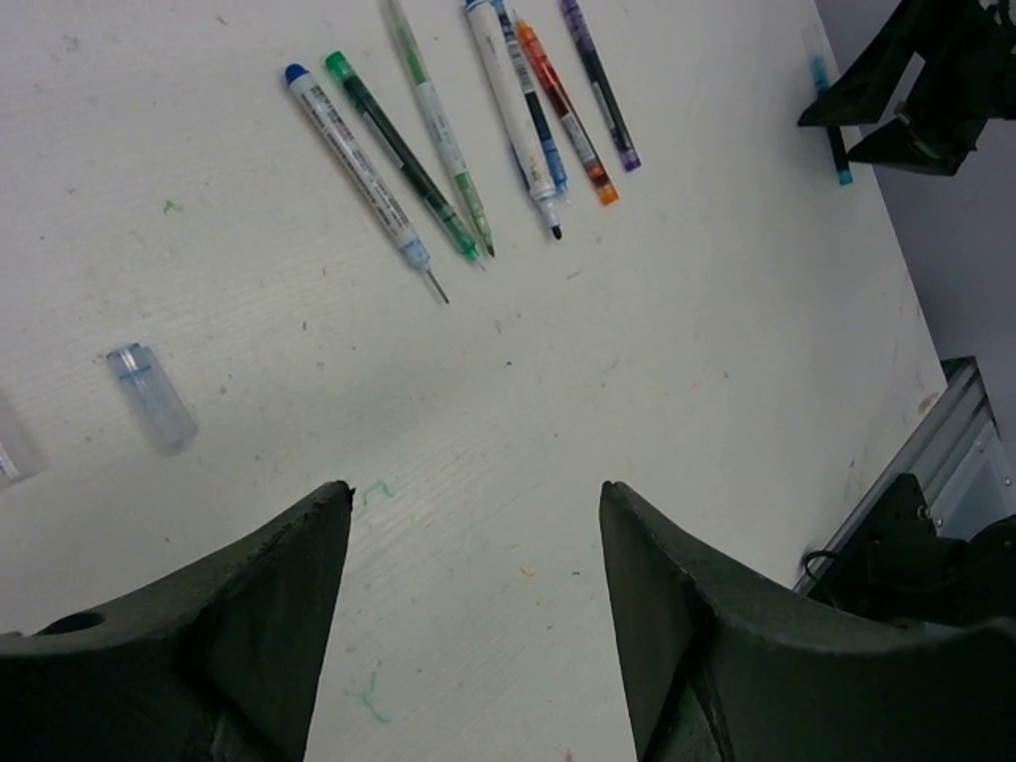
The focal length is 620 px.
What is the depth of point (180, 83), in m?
0.253
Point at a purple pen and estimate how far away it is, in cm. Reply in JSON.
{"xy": [583, 48], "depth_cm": 37.7}
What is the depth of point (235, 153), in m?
0.263
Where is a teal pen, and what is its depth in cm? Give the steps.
Pixel: (404, 159)
Edges: (331, 56), (475, 259)
Span in the image = √((475 - 331)² + (259 - 56)²) = 249 px
Physical span ≈ 11.5 cm
Distance from the camera = focal length · physical span / span in the image = 620 · 11.5 / 249 = 28.6 cm
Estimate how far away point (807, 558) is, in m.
0.457
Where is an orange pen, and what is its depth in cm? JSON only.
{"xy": [542, 64], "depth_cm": 35.5}
